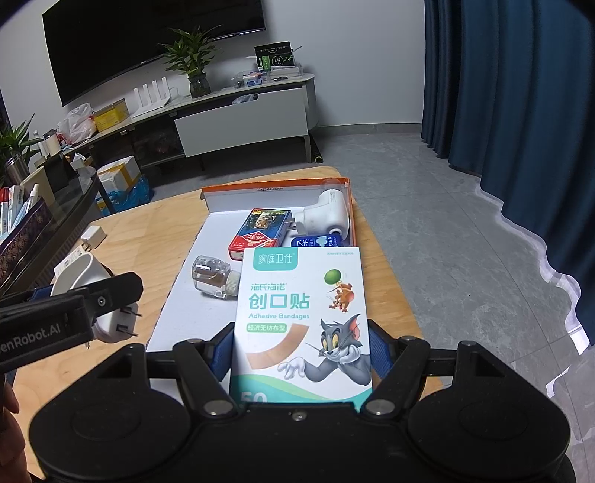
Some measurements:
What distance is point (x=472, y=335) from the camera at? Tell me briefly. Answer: Approximately 61.9 cm.
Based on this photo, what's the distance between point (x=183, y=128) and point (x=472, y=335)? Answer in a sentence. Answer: It's about 136.7 cm.
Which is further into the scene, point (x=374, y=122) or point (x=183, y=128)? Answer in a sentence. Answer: The more distant is point (x=374, y=122).
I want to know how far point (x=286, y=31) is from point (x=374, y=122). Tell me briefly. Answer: 79.2 cm
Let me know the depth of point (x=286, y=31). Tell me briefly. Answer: Maybe 112.3 cm.
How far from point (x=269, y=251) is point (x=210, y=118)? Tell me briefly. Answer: Around 118.8 cm, point to point.
